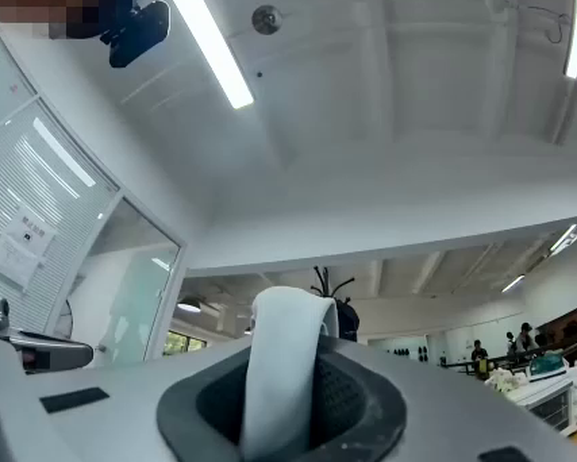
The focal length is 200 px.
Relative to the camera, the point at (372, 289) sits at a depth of 596.0 cm.
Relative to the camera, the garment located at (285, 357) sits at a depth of 7.8 cm.
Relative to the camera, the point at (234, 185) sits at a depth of 297.1 cm.
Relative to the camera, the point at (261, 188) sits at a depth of 273.8 cm.
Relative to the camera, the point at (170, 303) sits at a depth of 191.6 cm.
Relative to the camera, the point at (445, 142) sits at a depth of 214.0 cm.
